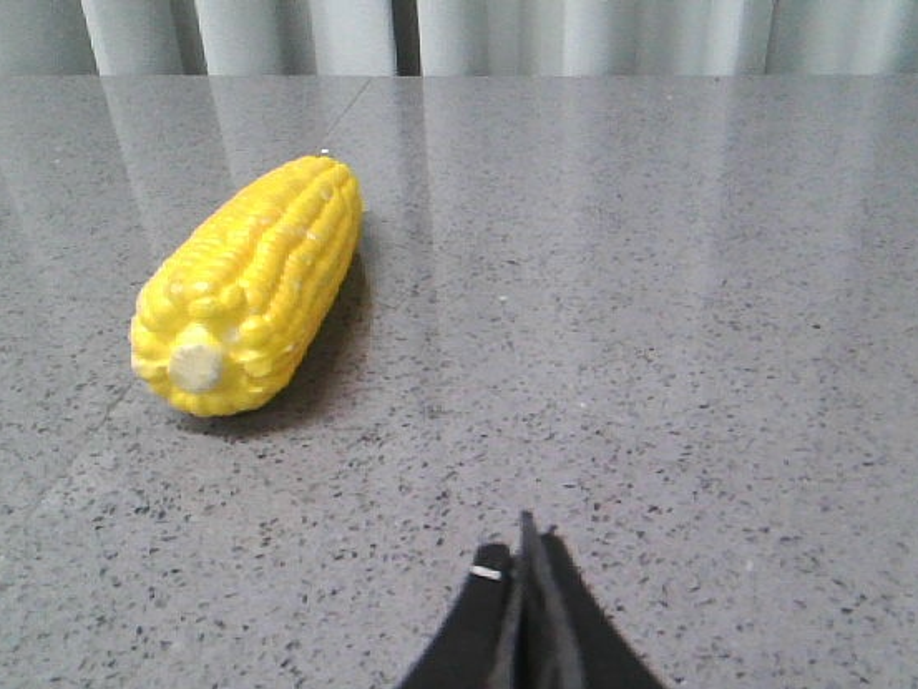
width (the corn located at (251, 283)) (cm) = 5.2
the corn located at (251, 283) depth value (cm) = 23.4
